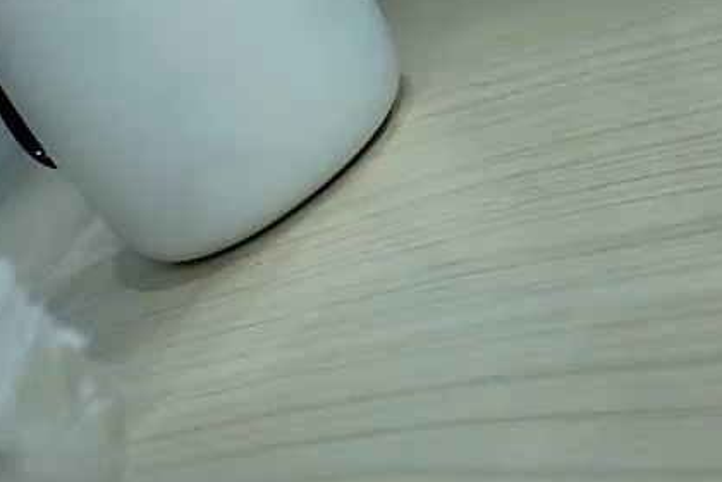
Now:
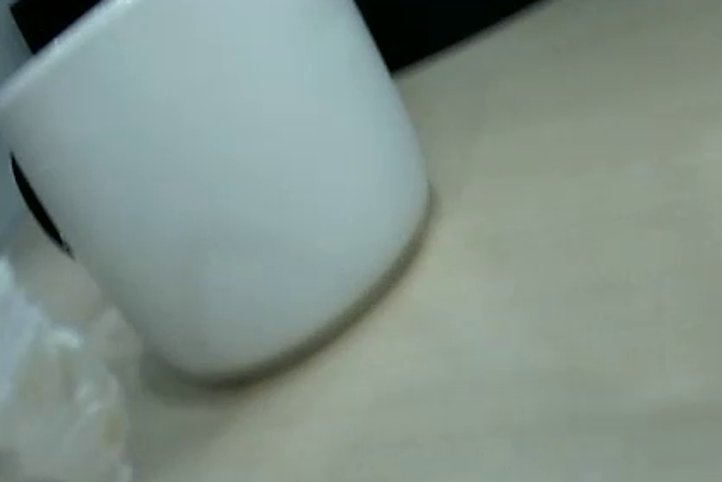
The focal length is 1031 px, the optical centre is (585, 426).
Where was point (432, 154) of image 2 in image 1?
[410, 46]
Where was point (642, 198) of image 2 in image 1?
[613, 62]
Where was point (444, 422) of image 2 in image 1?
[405, 273]
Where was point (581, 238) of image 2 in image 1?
[552, 100]
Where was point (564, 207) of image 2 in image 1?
[536, 76]
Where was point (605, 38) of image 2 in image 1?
out of view
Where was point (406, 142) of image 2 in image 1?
[379, 21]
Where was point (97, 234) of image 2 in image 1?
[67, 113]
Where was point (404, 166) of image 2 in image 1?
[376, 43]
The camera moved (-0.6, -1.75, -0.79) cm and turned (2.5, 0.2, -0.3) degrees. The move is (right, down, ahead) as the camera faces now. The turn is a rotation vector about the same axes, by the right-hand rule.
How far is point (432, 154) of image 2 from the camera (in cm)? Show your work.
Same point in image 1: (410, 46)
Lens distortion: too large to triangulate
Depth by eye: about 26.9 cm
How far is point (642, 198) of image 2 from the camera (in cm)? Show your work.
Same point in image 1: (613, 62)
Lens distortion: too large to triangulate
Depth by eye: about 20.2 cm
